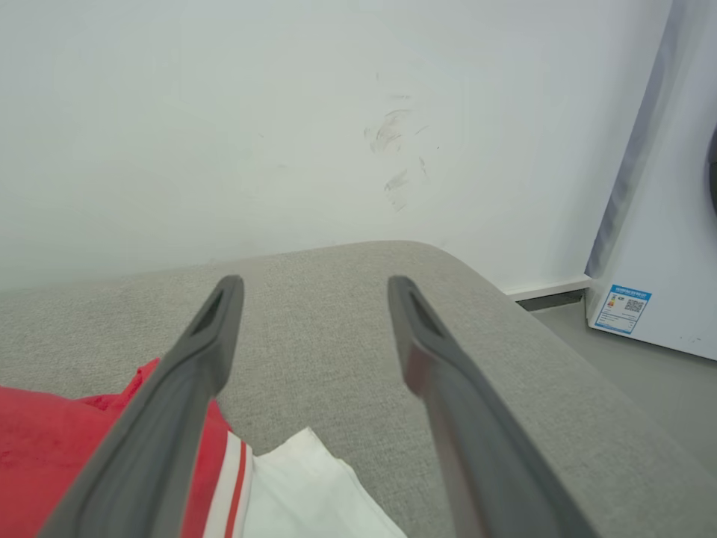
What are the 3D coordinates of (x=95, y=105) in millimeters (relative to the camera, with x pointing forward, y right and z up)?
(464, -370, 232)

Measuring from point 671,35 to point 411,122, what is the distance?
1.590 ft

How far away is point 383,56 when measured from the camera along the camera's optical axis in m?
0.563

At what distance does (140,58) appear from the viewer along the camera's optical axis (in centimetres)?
45.8

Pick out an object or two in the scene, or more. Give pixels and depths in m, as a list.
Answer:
- white wall (133, 113): 0.484 m
- white washing machine (692, 223): 0.690 m

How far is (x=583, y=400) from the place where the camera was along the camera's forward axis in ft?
0.938

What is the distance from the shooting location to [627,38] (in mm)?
676

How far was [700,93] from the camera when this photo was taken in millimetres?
611

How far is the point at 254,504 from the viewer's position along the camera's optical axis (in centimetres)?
19.6

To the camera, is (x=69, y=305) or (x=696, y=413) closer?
(x=69, y=305)

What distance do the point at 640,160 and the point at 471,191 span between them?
0.344 meters

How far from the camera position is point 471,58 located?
1.996ft

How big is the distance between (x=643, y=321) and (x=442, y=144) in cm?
56.0

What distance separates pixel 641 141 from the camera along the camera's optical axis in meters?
0.764

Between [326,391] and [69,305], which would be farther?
[69,305]

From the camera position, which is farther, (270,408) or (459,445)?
(270,408)

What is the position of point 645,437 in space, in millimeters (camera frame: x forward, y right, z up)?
(262, 191, -112)

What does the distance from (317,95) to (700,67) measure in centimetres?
59.3
